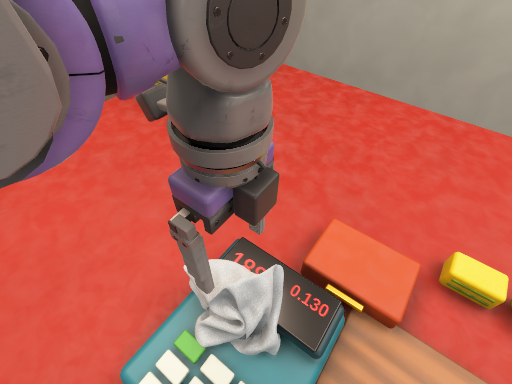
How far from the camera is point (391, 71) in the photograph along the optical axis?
7.387ft

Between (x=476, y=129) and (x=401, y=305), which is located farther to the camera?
(x=476, y=129)

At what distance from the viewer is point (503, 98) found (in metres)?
1.928

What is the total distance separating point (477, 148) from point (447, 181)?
20.7 centimetres

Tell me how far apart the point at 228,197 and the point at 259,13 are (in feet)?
0.382

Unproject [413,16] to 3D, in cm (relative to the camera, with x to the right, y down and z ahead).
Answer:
(112.4, -125.2, 195.4)

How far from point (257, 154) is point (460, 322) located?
1.781 ft

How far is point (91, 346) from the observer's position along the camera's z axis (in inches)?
17.81

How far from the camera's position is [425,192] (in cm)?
69.2

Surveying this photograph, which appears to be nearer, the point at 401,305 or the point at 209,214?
the point at 209,214

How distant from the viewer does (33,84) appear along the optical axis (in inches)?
2.54

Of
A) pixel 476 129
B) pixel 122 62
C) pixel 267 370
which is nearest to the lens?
pixel 122 62

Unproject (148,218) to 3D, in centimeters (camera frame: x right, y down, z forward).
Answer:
(-24.6, 6.1, 62.7)

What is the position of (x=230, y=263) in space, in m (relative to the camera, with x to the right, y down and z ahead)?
(-0.040, 0.112, 0.430)

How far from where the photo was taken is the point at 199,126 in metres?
0.147

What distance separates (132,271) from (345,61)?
2.518m

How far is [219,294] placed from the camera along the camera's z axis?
395 millimetres

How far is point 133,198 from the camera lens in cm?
66.6

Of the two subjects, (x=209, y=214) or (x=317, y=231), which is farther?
(x=317, y=231)

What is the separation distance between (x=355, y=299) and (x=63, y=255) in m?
0.575

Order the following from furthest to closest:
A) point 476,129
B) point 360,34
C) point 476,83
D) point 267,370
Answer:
point 360,34 > point 476,83 > point 476,129 > point 267,370

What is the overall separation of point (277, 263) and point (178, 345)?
19.5cm

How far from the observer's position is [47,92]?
2.65 inches
